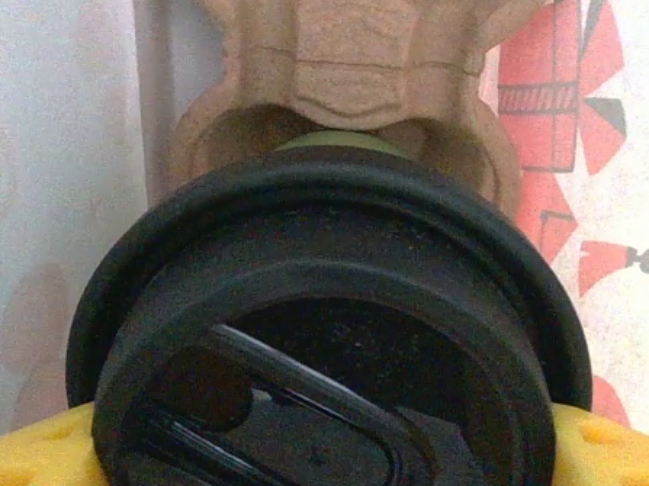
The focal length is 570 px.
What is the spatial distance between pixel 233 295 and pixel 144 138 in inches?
3.54

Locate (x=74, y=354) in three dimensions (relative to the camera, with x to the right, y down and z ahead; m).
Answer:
(-0.040, 0.018, 0.091)

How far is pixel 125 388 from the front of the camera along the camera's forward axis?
73 mm

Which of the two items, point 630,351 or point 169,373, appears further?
point 630,351

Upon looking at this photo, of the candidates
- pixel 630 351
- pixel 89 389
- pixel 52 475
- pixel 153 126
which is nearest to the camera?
pixel 52 475

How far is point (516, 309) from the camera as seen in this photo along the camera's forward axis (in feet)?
0.28

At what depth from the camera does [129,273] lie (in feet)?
0.28

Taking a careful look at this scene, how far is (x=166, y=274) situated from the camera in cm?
8.1

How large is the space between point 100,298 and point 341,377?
0.04 meters

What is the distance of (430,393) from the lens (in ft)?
0.26

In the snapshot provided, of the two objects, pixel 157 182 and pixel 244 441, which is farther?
pixel 157 182

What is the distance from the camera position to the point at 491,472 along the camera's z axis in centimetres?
8.0

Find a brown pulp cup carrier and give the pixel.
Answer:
(357,15)

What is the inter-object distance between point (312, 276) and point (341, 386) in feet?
0.06

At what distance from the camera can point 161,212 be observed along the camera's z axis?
0.08 metres

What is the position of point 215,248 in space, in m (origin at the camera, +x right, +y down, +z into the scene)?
(-0.015, 0.001, 0.078)

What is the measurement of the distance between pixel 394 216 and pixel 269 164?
1.9cm

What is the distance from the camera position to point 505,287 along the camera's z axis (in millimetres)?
84
